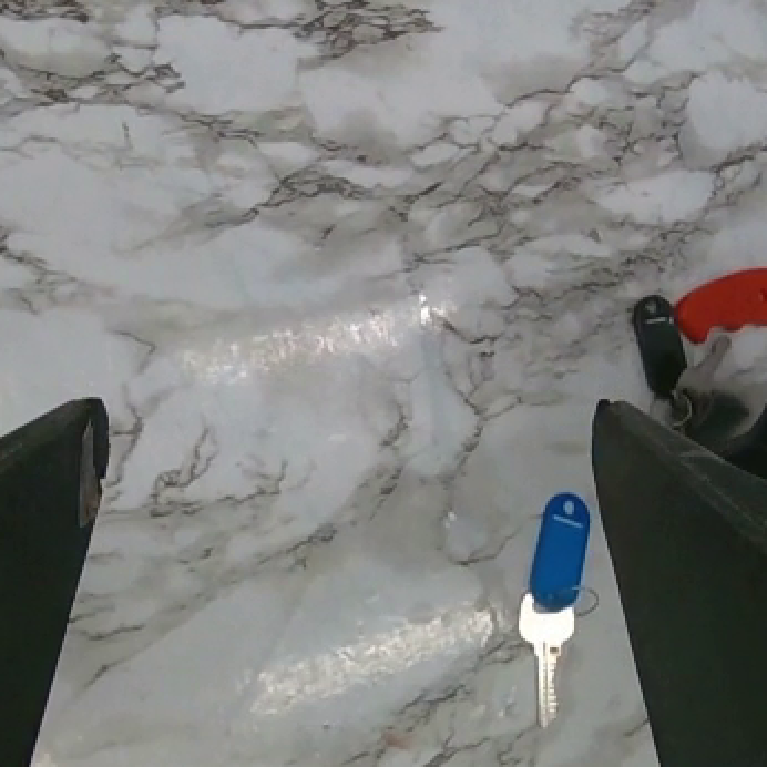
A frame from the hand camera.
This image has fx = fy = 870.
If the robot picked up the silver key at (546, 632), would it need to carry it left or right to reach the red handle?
right
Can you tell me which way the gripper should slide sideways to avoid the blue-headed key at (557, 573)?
left
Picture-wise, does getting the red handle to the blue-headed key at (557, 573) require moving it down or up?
down
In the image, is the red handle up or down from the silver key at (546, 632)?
up
